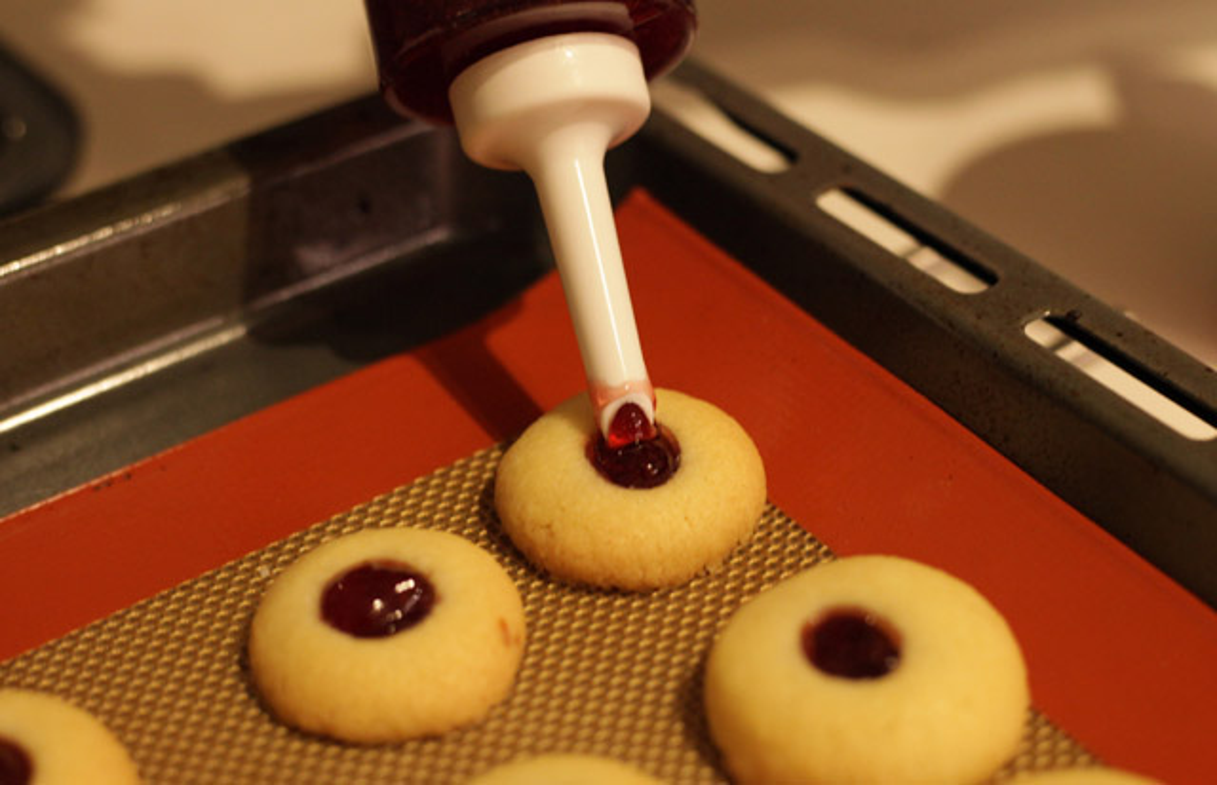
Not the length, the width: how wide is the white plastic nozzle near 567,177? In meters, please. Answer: 0.030
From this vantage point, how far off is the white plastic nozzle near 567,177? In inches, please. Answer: 12.3
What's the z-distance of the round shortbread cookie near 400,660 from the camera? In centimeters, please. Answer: 28.4
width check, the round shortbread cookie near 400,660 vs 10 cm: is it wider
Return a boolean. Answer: False
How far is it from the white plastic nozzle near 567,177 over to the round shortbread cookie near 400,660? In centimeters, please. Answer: 8.7
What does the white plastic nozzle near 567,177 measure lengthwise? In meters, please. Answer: 0.067
